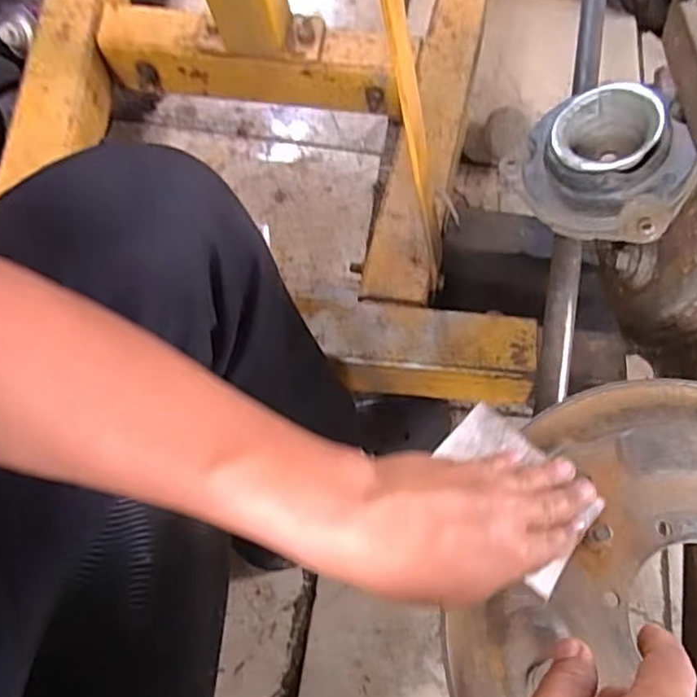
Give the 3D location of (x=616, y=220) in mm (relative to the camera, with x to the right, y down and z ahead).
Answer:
(188, -89, 431)

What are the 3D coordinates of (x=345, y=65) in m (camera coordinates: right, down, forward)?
(0.003, -0.347, 0.832)

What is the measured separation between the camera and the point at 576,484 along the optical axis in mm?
363

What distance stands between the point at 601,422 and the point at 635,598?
115mm

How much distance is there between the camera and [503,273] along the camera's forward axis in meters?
0.714

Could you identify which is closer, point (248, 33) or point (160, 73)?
point (248, 33)

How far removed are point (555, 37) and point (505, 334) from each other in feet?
2.236

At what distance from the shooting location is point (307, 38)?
82.4cm

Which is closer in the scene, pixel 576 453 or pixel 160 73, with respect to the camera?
pixel 576 453

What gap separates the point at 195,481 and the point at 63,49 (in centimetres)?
75.0

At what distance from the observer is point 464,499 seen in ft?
0.974

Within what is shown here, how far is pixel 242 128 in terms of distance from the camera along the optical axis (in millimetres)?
1004

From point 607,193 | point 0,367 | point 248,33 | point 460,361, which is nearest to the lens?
point 0,367

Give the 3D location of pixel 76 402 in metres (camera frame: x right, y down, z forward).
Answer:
(-0.108, 0.023, 0.274)

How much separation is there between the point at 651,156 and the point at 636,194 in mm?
26

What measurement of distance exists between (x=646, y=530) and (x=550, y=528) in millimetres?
73

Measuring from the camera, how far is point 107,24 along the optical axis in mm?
848

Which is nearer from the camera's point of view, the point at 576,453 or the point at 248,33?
the point at 576,453

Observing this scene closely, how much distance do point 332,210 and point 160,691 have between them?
65.4 cm

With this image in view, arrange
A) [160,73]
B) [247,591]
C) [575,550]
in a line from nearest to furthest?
[575,550] → [247,591] → [160,73]

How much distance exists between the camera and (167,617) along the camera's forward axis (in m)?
0.499

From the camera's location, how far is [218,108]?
101.6 cm

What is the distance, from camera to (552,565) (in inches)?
13.06
